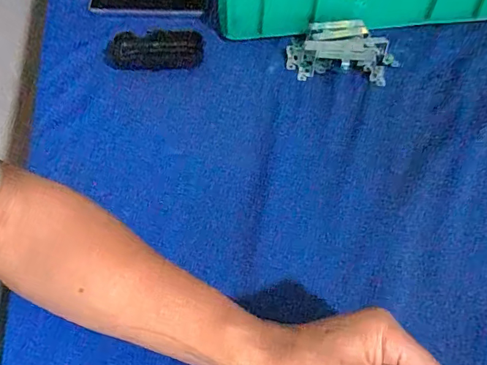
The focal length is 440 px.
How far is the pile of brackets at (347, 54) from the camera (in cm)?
54.5
